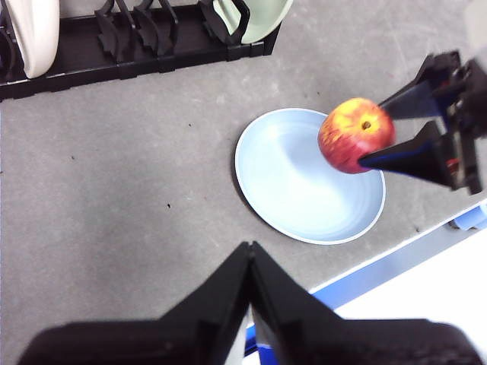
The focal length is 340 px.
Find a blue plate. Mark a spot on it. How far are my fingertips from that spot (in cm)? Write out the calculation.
Where the fingertips would meet: at (251, 265), depth ≈ 12.3 cm
Blue plate: at (318, 204), depth ≈ 43.2 cm
Ahead = object depth − fingertip depth = 43.2 − 12.3 = 30.9 cm
Right of the fingertips ≈ 8.6 cm
Down from the fingertips ≈ -0.2 cm
Distance = √(ahead² + right² + down²) = √(30.9² + 8.6² + (-0.2)²) = 32.1 cm
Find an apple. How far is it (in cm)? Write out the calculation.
Pixel: (358, 129)
Edges: (329, 163), (380, 108)
Span in the image = √((380 − 329)² + (163 − 108)²) = 75 px
Actual span ≈ 7.3 cm
Distance = focal length × actual span ÷ span in the image = 340 × 7.3 ÷ 75 = 33.1 cm
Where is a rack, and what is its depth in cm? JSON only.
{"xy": [109, 45], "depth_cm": 46.9}
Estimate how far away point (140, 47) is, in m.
0.487
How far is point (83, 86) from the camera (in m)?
0.449
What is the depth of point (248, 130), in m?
0.443
